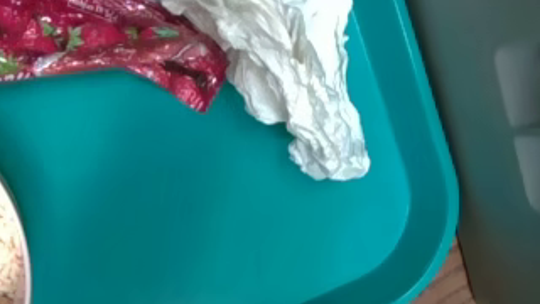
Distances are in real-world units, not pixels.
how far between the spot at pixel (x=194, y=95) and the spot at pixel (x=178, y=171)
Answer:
1.2 in.
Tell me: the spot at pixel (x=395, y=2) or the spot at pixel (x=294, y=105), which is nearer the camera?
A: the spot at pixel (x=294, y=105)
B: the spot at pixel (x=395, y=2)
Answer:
A
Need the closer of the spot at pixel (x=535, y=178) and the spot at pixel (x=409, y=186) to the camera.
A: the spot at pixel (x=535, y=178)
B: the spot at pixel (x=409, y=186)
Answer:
A
